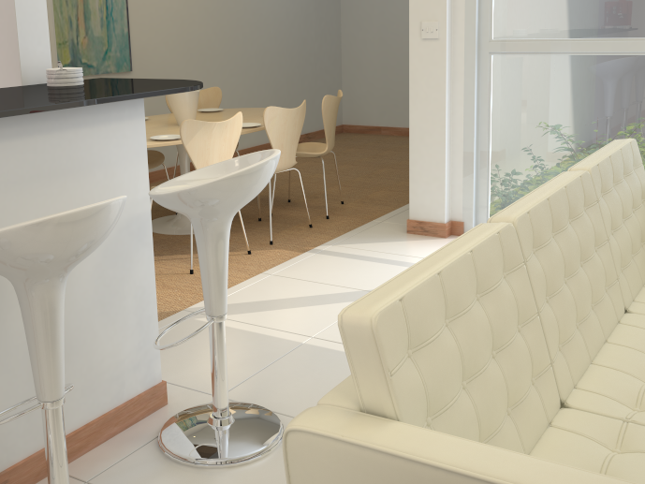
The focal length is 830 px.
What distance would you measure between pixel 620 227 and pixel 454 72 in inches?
99.9

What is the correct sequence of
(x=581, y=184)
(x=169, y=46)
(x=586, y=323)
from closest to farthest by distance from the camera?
(x=586, y=323) → (x=581, y=184) → (x=169, y=46)

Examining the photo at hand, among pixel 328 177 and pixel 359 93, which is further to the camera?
pixel 359 93

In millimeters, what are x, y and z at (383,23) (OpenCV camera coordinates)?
(734, -2628, 9864)

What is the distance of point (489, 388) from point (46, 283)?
1120mm

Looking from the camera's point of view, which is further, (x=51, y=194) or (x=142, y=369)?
(x=142, y=369)

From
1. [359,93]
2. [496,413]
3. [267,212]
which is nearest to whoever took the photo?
[496,413]

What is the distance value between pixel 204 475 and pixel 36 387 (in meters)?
0.74

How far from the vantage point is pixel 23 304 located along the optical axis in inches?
84.1

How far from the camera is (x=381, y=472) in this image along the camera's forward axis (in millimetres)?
1411

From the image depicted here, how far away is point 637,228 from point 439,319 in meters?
1.76

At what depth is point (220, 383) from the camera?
9.52 ft

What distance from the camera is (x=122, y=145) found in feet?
9.33

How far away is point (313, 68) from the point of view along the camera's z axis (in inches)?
382

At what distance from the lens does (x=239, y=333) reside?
12.8 ft

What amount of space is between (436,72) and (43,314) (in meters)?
3.64

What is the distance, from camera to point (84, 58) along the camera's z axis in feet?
21.8

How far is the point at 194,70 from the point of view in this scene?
7.87 meters

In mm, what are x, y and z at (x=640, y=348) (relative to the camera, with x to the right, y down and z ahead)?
(953, 317, 2545)

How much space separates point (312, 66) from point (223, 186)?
7414mm

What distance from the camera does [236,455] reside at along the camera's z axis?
9.16ft

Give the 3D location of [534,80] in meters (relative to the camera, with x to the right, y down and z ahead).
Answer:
(1.30, -0.99, 5.09)
